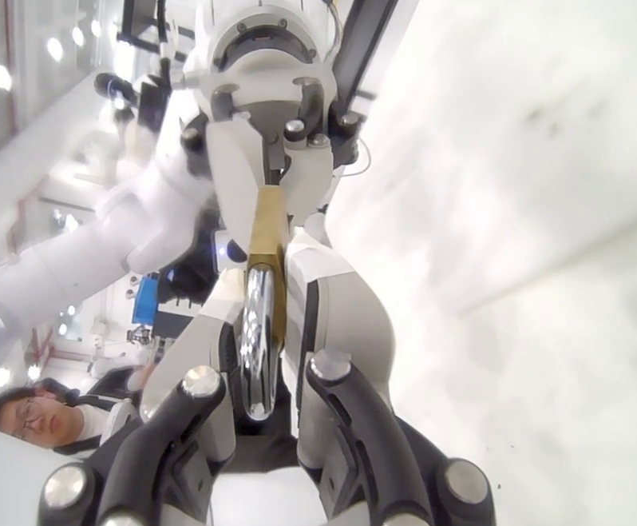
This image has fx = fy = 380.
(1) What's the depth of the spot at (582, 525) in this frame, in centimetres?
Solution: 18.9 cm
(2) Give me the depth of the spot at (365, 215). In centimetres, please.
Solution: 50.4 cm
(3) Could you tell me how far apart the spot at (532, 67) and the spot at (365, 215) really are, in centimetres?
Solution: 24.7 cm
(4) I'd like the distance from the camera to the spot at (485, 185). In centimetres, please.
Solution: 31.2 cm
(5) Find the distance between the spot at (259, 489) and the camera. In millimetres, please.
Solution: 349 mm
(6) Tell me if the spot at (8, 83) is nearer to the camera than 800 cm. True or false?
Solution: True
